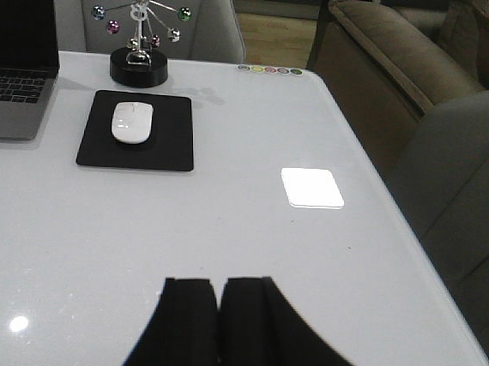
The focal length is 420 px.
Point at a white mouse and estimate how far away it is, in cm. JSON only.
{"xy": [131, 120], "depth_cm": 63.8}
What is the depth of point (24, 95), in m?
0.675
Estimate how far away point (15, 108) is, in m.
0.646
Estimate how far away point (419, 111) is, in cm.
111.3
